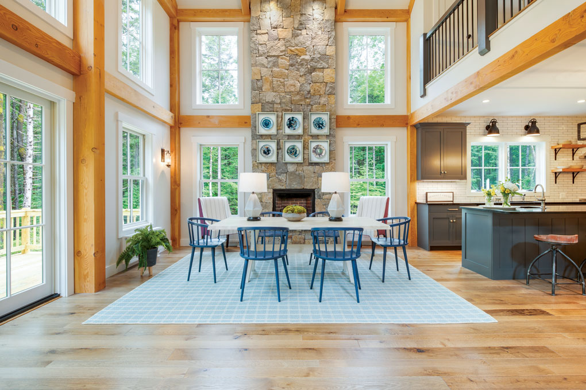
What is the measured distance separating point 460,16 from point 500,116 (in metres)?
2.24

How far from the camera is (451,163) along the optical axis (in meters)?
5.95

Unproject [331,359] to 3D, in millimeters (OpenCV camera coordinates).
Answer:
(249, 1072, 2041)

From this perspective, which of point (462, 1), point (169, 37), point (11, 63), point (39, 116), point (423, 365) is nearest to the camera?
point (423, 365)

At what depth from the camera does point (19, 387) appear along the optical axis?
175 cm

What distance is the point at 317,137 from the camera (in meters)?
6.04

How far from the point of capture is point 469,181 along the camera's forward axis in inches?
244

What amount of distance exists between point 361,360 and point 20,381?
203 cm

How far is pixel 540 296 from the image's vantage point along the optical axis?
321 centimetres

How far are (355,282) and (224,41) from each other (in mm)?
5501

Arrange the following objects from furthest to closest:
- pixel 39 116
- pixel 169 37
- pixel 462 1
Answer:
pixel 169 37, pixel 462 1, pixel 39 116

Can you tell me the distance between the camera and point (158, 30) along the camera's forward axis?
18.0 feet

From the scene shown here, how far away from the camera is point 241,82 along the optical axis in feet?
20.5

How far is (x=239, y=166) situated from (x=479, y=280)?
14.6 ft

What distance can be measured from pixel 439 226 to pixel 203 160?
186 inches

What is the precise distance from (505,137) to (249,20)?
5.57m

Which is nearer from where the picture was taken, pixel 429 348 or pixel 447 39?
pixel 429 348

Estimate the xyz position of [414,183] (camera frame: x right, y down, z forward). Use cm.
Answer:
(238, -22, 614)

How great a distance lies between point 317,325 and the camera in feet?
8.36

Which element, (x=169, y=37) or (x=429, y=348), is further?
(x=169, y=37)

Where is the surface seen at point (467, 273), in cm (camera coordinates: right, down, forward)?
(233, 104, 417)

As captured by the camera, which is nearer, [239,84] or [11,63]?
[11,63]

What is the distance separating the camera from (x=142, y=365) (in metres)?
1.98
